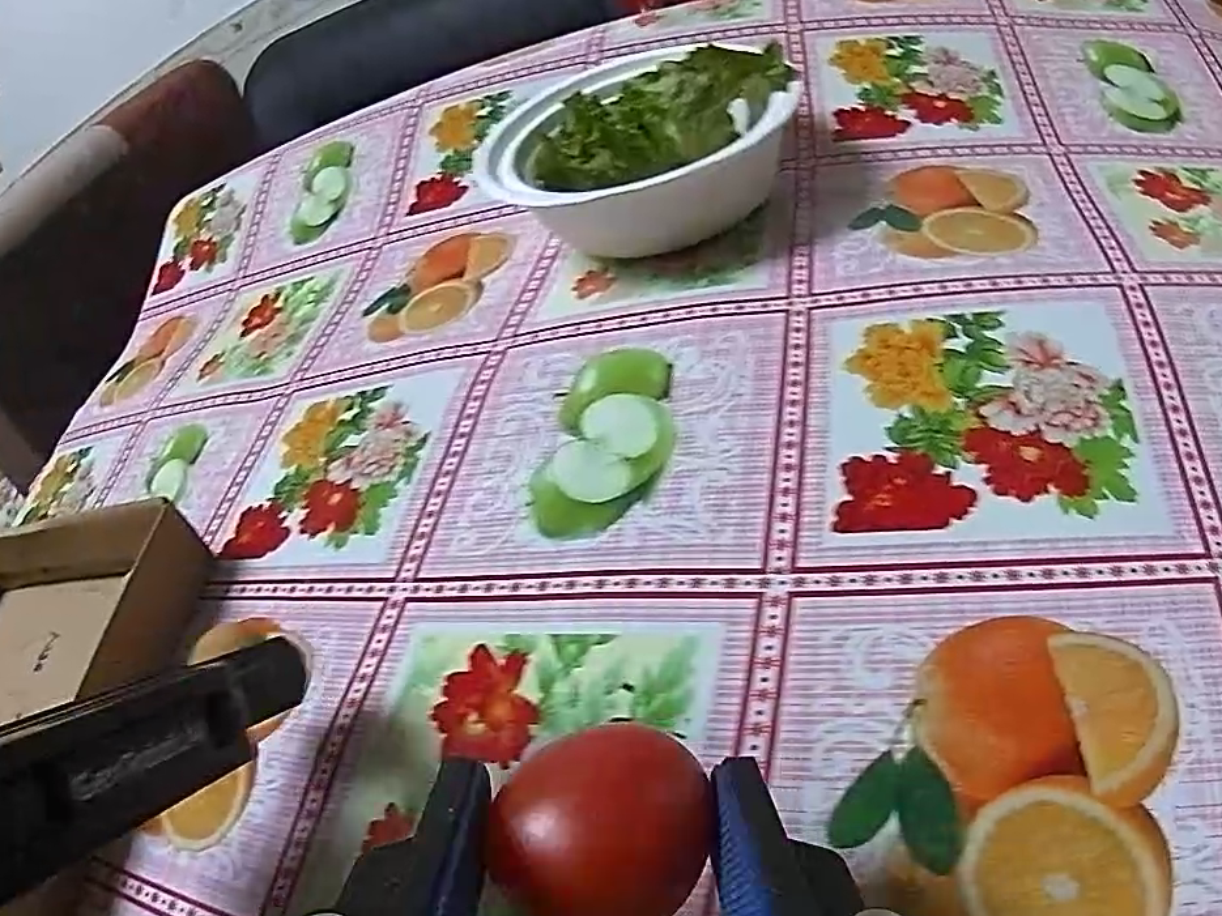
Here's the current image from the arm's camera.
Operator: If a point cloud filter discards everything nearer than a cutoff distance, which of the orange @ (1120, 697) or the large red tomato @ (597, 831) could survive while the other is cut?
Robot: The orange
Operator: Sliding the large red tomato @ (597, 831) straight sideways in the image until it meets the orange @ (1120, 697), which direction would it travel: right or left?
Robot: Right
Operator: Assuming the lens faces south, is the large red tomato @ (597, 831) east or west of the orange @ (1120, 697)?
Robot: East
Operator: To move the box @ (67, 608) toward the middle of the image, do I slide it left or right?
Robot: Right
